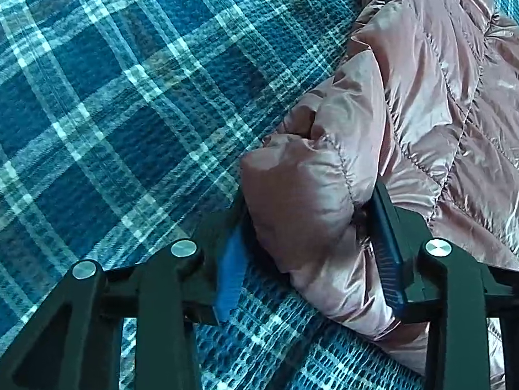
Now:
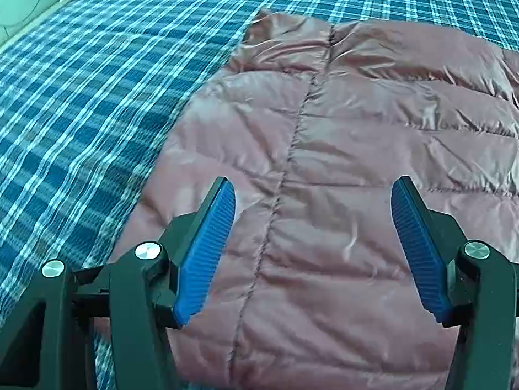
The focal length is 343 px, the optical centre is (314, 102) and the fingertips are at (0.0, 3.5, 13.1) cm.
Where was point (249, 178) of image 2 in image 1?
[448, 95]
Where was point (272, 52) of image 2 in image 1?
out of view
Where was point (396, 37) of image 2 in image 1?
out of view
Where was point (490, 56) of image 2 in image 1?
out of view
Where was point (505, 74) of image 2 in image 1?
out of view
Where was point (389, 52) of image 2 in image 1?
out of view
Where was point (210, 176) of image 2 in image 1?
[432, 69]
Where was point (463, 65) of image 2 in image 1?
out of view
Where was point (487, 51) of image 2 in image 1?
out of view
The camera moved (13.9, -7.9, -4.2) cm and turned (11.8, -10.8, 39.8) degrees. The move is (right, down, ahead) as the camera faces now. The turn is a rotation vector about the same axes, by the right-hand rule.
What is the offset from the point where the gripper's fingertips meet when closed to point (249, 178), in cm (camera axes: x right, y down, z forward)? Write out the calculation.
In image 1: (448, 95)
Lens distortion: small
Corrected for the turn = (448, 95) rotated by (-11.8, 10.8, -39.8) degrees = (507, 49)
Shift in x = 507 - 249 = 258 px
Pixels from centre = 507 - 314 = 193 px
Depth = (focal length * move right - pixels from centre * move ahead) / shift = (343 * 13.9 - 193 * (-4.2)) / 258 = (4767.7 - (-810.6)) / 258 = 5578.3 / 258 = 21.6 cm
Right of the camera: about -4.2 cm
Down from the camera: about 4.9 cm
Offset = (right, down, depth) - fingertips = (-4.2, 4.9, 21.6) - (0.0, 3.5, 13.1) = (-4.2, 1.4, 8.5) cm
Between the fingers? no
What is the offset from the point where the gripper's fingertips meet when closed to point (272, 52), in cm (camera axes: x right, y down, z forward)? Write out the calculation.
In image 1: out of view, so can't triangulate
Estimated depth: about 31.5 cm
Right of the camera = (x - centre x) * depth / focal length = (272 - 314) * 31.5 / 343 = -3.9 cm
Down from the camera = (y - centre y) * depth / focal length = (52 - 102) * 31.5 / 343 = -4.6 cm
Offset = (right, down, depth) - fingertips = (-3.9, -4.6, 31.5) - (0.0, 3.5, 13.1) = (-3.9, -8.1, 18.4) cm
Between the fingers? no
